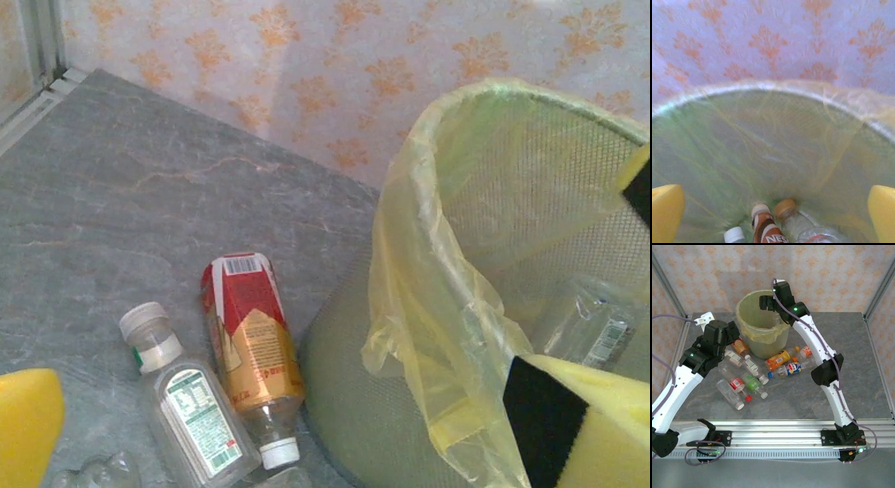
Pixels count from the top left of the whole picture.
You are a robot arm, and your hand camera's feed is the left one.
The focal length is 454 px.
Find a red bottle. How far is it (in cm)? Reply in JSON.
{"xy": [253, 339], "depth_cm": 38.5}
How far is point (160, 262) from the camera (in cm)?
47.5
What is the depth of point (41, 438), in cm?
8.7
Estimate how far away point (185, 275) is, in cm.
47.4
